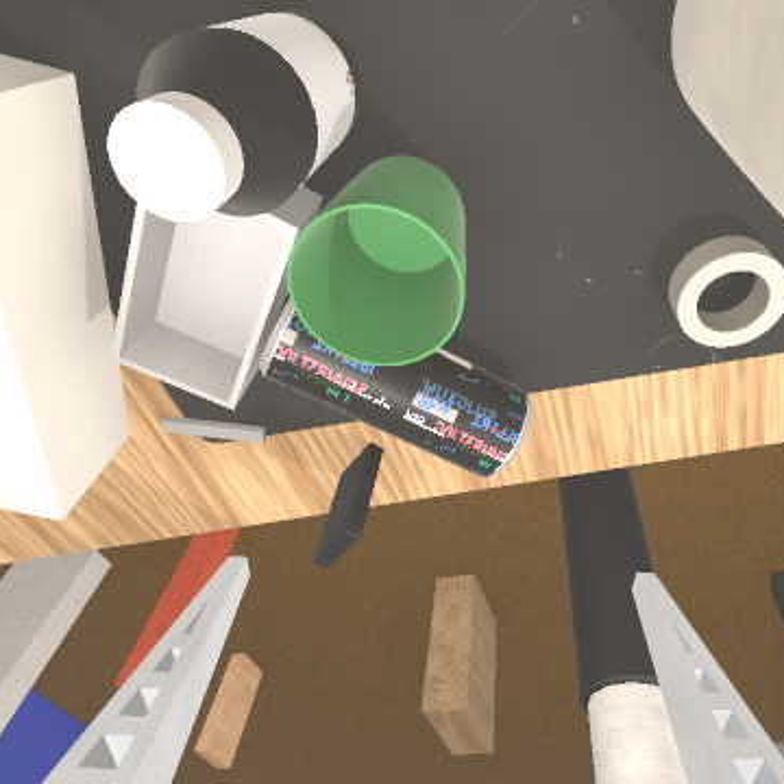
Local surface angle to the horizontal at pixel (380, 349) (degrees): 88 degrees
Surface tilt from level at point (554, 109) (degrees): 0 degrees
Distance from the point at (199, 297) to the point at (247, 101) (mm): 168 millimeters
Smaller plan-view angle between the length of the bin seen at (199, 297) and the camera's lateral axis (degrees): 66 degrees
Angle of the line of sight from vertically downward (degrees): 38 degrees
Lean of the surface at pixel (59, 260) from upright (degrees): 0 degrees
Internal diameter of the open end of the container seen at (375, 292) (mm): 63 millimeters
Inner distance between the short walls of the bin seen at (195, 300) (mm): 105 millimeters
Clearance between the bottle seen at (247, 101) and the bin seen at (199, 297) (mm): 14 millimeters
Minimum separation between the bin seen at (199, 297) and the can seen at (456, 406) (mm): 4 millimeters
